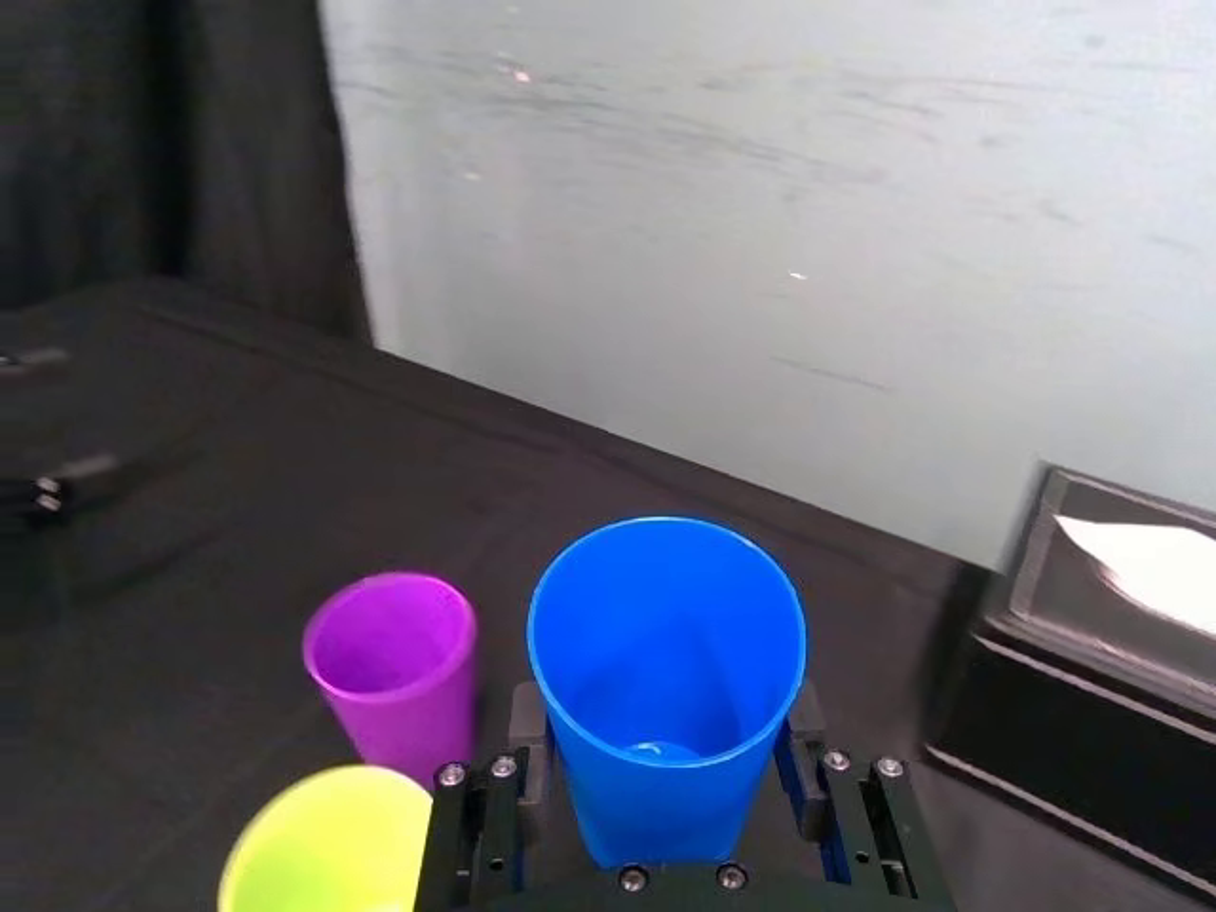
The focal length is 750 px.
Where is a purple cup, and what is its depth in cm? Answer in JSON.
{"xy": [390, 641], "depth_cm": 32.6}
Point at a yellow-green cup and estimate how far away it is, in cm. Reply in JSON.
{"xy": [335, 844], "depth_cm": 24.6}
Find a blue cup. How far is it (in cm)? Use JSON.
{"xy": [665, 626], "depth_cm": 18.3}
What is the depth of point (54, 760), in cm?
33.6
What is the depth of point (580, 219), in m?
0.803
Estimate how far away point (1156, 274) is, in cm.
53.8
